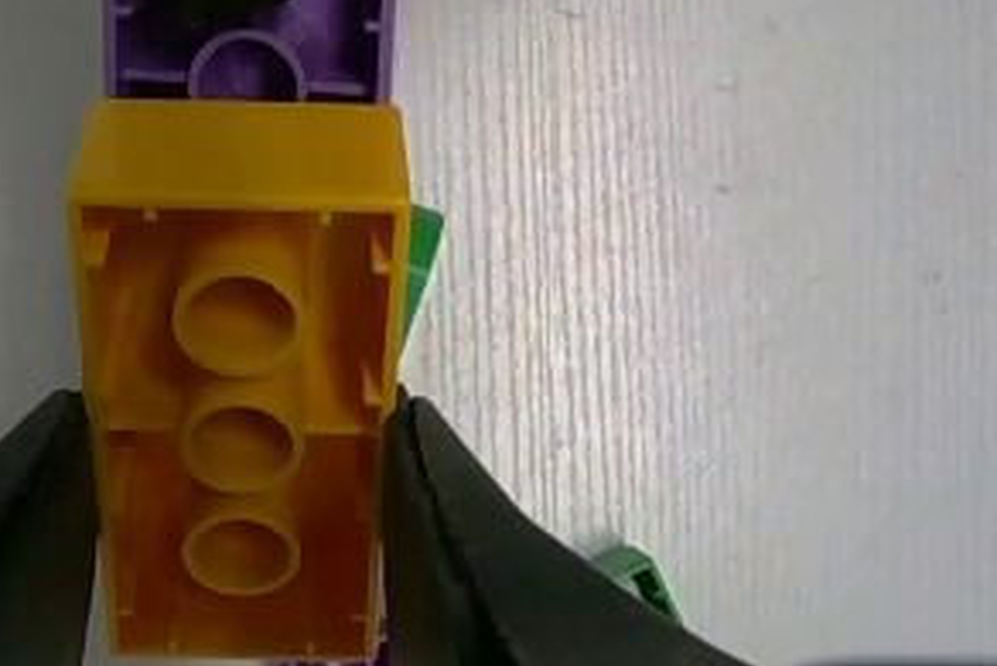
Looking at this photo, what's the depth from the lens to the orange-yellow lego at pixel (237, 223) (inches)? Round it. Roughly 5 inches.
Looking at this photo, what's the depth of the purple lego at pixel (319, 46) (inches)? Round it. Roughly 6 inches.
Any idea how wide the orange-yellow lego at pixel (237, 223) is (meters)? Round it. Something like 0.03 meters.
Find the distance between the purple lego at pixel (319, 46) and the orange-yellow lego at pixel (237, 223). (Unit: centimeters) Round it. Looks like 3 centimeters.
